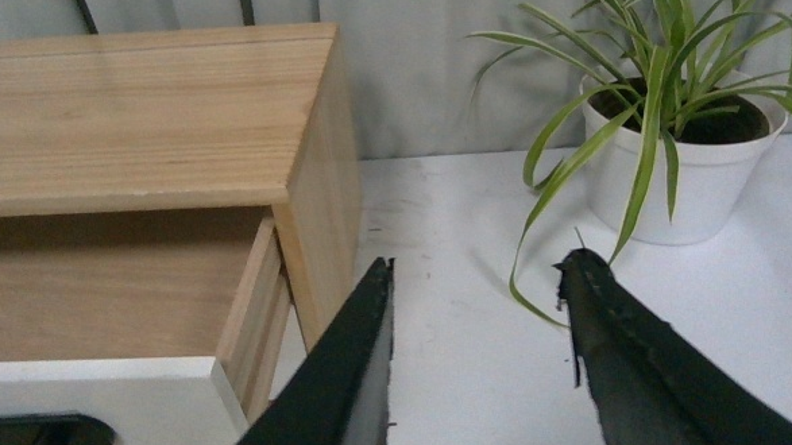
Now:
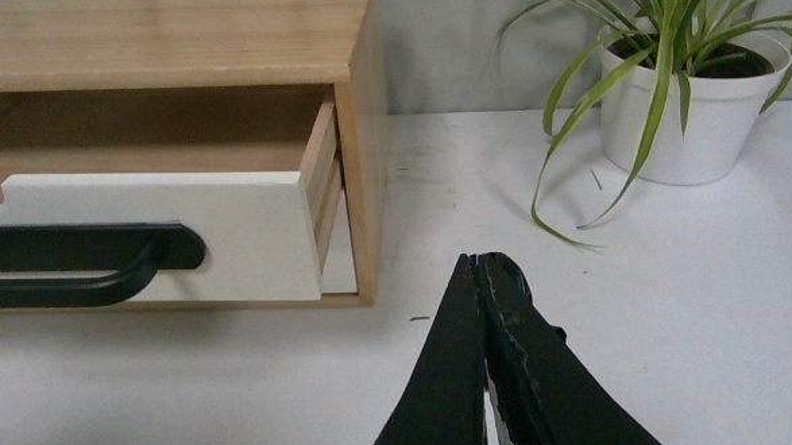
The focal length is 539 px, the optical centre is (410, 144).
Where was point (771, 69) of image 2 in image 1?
[765, 124]
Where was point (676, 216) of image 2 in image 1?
[665, 284]
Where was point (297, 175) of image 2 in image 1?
[211, 363]
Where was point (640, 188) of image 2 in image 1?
[627, 249]
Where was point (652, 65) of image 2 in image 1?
[638, 125]
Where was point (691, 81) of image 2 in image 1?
[679, 147]
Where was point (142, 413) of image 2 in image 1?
out of view
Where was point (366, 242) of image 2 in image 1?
hidden
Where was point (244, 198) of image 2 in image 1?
[149, 392]
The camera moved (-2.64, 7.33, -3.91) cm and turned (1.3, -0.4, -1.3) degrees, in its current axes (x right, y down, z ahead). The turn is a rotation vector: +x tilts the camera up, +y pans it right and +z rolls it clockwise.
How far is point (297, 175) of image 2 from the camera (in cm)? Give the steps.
Match in image 1: (211, 363)
Lens distortion: small
Without the rotation = (211, 363) rotated by (-1.3, 0.4, 1.3) degrees = (208, 372)
Disparity in y = 372 - 175 = 197 px
Pixels from centre = 372 - 144 = 228 px
Depth = (focal length × move down - pixels from centre × move ahead) / disparity = (539 × 7.33 - 228 × (-3.91)) / 197 = (3950.87 - (-891.48)) / 197 = 4842.35 / 197 = 24.6 cm
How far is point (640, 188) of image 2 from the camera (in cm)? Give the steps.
Match in image 1: (627, 249)
Lens distortion: small
Without the rotation = (627, 249) rotated by (-1.3, 0.4, 1.3) degrees = (630, 267)
Disparity in y = 267 - 188 = 79 px
Pixels from centre = 267 - 144 = 123 px
Depth = (focal length × move down - pixels from centre × move ahead) / disparity = (539 × 7.33 - 123 × (-3.91)) / 79 = (3950.87 - (-480.93)) / 79 = 4431.8 / 79 = 56.1 cm
